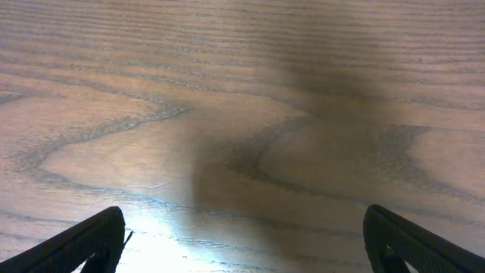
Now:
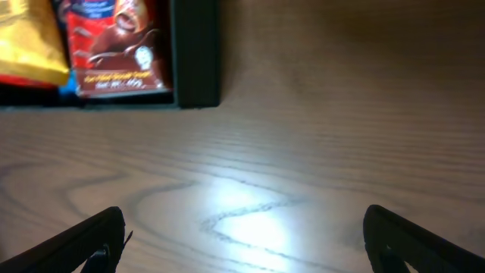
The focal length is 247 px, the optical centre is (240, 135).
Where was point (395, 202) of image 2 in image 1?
[297, 107]
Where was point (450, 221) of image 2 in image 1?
[359, 125]
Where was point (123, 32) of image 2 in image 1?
out of view
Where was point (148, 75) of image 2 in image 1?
out of view
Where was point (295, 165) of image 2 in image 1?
[174, 64]
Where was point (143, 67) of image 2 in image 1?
out of view
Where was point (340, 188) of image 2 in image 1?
[230, 91]
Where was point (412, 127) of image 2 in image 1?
[305, 21]
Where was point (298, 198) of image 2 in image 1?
[175, 107]
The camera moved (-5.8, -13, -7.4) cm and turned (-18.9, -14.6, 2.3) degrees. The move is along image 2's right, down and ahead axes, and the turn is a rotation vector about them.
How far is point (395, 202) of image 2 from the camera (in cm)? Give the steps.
Match in image 1: (297, 107)
Lens distortion: small
Without the rotation = (297, 107) rotated by (18.9, 14.6, -2.3) degrees = (377, 5)
Disparity in y = 5 - 202 = -197 px
Pixels from centre = 5 - 135 = -130 px
Depth = (focal length * move down - pixels from centre * move ahead) / disparity = (247 * (-13) - (-130) * (-7.4)) / (-197) = (-3211 - 962) / (-197) = -4173 / (-197) = 21.2 cm
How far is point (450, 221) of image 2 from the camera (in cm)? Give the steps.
Match in image 1: (359, 125)
Lens distortion: small
Without the rotation = (359, 125) rotated by (18.9, 14.6, -2.3) degrees = (463, 20)
Disparity in y = 20 - 221 = -201 px
Pixels from centre = 20 - 135 = -115 px
Depth = (focal length * move down - pixels from centre * move ahead) / disparity = (247 * (-13) - (-115) * (-7.4)) / (-201) = (-3211 - 851) / (-201) = -4062 / (-201) = 20.2 cm
